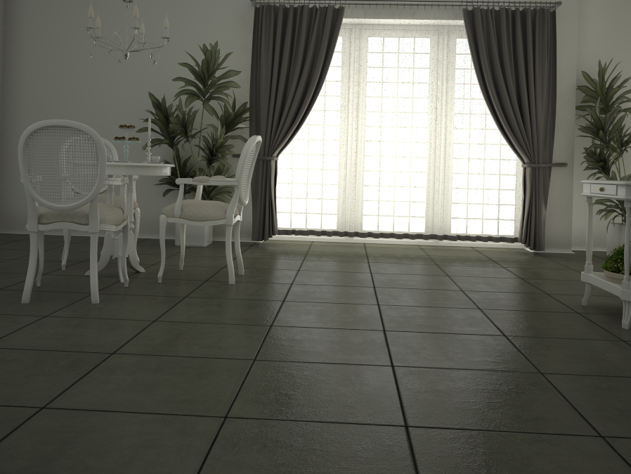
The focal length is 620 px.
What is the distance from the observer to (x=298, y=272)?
196 inches

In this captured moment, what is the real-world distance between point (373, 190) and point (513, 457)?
5.06 meters

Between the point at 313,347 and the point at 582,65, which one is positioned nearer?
the point at 313,347

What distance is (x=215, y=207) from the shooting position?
442cm

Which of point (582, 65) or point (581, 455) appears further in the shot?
point (582, 65)

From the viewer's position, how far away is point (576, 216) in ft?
23.1

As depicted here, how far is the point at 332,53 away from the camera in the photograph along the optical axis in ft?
21.2

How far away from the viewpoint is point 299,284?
14.7 feet

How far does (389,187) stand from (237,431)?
16.4 ft

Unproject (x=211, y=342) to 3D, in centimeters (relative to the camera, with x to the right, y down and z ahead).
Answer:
(-48, 49, 295)

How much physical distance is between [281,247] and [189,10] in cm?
285

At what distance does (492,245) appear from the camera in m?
7.06

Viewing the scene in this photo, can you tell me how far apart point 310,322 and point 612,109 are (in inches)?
184

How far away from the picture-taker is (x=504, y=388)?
246 cm

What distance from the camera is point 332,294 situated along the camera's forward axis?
4166 millimetres

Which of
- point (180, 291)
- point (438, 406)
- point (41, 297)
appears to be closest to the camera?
point (438, 406)

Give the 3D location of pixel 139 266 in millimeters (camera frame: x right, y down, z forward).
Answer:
(-1334, 217, 4745)

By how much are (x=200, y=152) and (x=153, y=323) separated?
3.88m

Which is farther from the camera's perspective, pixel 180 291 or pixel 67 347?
pixel 180 291

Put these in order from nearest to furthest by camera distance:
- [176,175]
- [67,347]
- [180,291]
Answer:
[67,347], [180,291], [176,175]

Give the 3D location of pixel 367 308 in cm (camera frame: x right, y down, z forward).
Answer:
(31, 42, 378)

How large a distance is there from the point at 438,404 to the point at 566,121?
17.2 feet

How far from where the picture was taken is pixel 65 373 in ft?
8.13
